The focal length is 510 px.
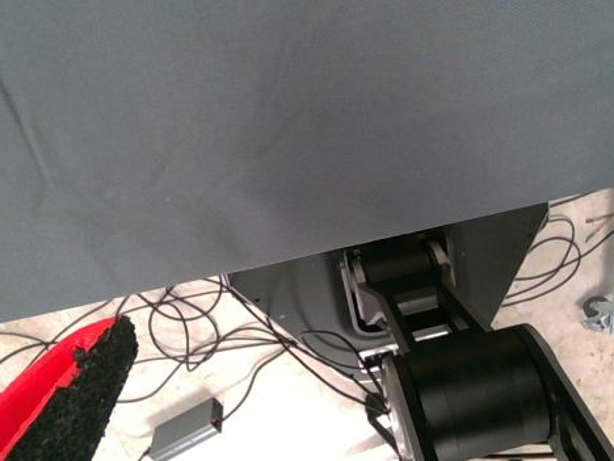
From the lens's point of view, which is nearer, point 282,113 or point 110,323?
point 110,323

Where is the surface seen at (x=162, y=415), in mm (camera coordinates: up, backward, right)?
(-523, -1471, -407)

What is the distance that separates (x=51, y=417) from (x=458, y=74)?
207mm

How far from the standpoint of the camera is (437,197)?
25.2 cm

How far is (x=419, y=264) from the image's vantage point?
2.874 ft

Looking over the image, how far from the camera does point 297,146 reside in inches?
9.19

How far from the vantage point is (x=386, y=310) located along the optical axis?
76.6 centimetres

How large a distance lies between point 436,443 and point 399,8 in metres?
0.433

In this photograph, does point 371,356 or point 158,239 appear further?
point 371,356

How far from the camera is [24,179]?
23.0 cm

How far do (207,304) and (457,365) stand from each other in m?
0.876

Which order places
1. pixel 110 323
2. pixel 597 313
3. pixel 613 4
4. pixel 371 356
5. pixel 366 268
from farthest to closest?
pixel 597 313 > pixel 371 356 > pixel 366 268 > pixel 613 4 > pixel 110 323

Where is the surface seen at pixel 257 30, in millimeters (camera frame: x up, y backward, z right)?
(82, -209, -20)

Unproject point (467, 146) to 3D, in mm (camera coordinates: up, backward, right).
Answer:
(40, -240, 77)

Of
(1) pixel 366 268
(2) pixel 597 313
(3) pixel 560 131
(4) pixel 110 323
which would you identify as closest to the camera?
(4) pixel 110 323

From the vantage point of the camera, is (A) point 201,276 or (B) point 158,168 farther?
(A) point 201,276

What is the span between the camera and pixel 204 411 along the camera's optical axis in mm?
1436

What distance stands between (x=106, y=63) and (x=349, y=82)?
10.0 cm

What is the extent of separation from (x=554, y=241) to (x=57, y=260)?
1.288 meters

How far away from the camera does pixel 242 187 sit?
9.46 inches

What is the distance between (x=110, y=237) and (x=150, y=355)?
3.968 feet

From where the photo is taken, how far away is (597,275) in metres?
1.341

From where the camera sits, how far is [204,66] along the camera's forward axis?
214 mm
